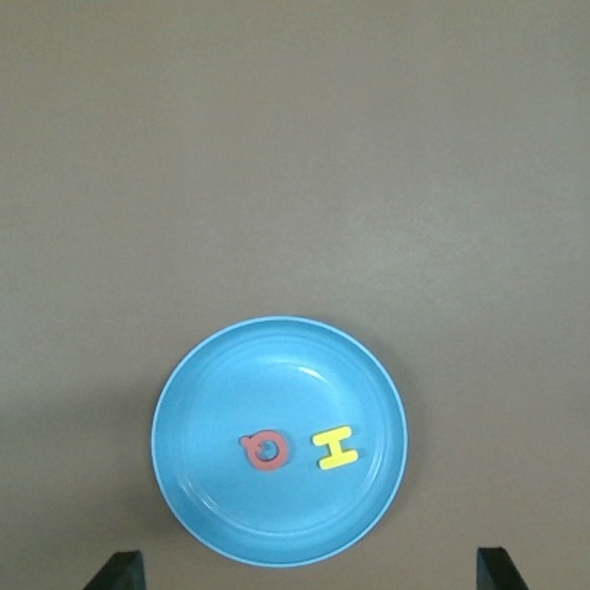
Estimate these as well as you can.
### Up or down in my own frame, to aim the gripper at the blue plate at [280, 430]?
down

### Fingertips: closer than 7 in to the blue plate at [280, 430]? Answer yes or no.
no

